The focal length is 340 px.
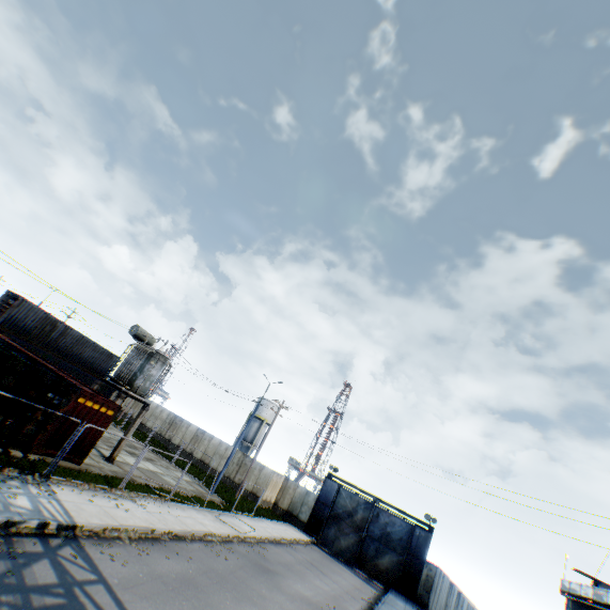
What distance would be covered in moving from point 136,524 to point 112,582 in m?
4.34

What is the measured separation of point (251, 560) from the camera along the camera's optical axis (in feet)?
55.0

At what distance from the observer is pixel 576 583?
24941mm

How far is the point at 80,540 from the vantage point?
32.2 feet

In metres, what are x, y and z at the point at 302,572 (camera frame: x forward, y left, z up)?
(19.89, 0.15, -15.74)

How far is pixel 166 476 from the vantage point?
2368 centimetres

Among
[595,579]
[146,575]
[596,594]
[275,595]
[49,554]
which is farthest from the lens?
[595,579]

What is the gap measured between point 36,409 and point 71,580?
26.6 ft

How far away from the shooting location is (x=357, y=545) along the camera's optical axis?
32.6 metres

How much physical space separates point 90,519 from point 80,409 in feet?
18.7

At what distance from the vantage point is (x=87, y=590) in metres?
7.81

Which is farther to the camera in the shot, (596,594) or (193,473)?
(193,473)

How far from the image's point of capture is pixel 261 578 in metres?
15.0

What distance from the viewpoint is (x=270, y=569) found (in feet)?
55.6

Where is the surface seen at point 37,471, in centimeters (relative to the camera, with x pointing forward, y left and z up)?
(1247, 997, -627)

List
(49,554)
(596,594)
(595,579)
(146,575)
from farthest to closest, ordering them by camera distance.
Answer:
(595,579) > (596,594) > (146,575) > (49,554)

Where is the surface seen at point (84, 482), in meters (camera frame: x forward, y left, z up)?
(13.24, 8.69, -7.06)

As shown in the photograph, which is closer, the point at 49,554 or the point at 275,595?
the point at 49,554

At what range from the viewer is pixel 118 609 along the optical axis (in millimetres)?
7761

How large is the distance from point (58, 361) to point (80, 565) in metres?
26.6

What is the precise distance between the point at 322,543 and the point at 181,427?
20.1m

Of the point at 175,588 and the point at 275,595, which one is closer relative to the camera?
the point at 175,588

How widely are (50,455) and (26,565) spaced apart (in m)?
8.90
